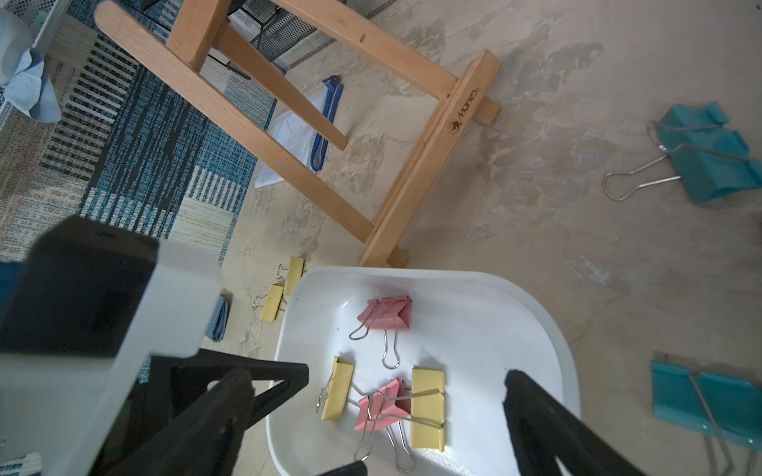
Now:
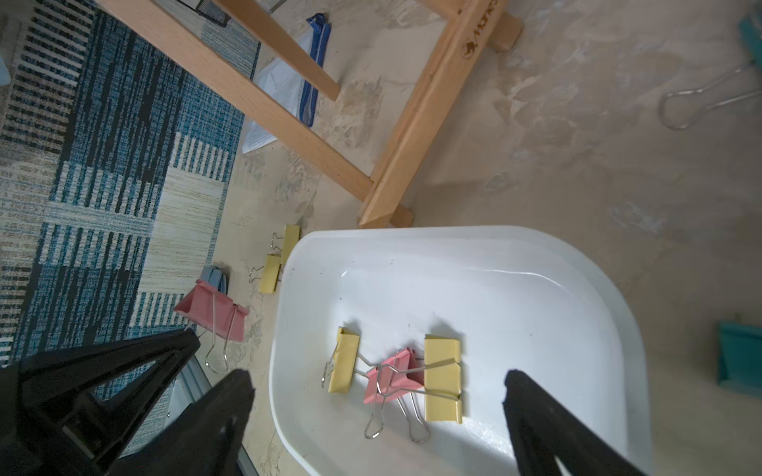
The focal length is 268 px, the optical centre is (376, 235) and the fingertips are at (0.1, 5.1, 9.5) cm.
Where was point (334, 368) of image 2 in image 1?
[328, 395]
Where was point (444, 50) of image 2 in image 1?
[435, 124]
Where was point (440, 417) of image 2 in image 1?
[424, 445]
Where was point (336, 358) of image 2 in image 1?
[330, 387]
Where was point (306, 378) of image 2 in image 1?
[302, 405]
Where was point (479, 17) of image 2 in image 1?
[462, 103]
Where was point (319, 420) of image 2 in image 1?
[311, 446]
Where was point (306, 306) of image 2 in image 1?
[306, 335]
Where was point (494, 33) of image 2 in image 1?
[476, 113]
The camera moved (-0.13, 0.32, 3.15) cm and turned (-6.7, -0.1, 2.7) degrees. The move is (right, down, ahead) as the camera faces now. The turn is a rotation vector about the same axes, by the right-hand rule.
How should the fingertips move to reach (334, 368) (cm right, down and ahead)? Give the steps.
In image 1: (328, 395)
Lens distortion: small, but non-square pixels can throw off triangulation
Depth ≈ 25.0 cm
Right of the camera ≈ -3.9 cm
Down from the camera ≈ 11.5 cm
Offset = (right, down, depth) - fingertips = (-3.9, 11.5, 25.0) - (0.1, 5.1, 9.5) = (-4.0, 6.4, 15.5) cm
Between the fingers? no
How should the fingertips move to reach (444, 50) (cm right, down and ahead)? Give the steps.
In image 1: (435, 124)
Lens distortion: small
Without the rotation = (435, 124) rotated by (6.7, 0.1, -2.7) degrees = (433, 82)
Shift in y = 82 - 50 = 32 px
Pixels from centre = 82 - 235 = -153 px
Depth = (focal length · move down - pixels from centre · move ahead) / shift = (268 · 0.32 - (-153) · 3.15) / 32 = (85.76 - (-481.95)) / 32 = 567.71 / 32 = 17.7 cm
Right of the camera ≈ 4.5 cm
Down from the camera ≈ -11.4 cm
Offset = (right, down, depth) - fingertips = (4.5, -11.4, 17.7) - (0.1, 5.1, 9.5) = (4.4, -16.5, 8.2) cm
Between the fingers? no
